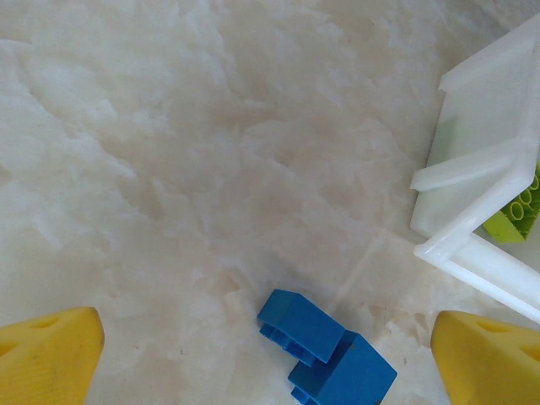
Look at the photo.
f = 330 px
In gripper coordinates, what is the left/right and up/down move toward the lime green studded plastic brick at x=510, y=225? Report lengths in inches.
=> Right by 6.6 inches / down by 1.6 inches
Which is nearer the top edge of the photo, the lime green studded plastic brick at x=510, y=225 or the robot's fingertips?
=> The lime green studded plastic brick at x=510, y=225
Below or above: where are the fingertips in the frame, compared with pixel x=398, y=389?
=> Above
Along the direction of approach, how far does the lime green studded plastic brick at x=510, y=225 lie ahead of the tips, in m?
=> 0.129 meters
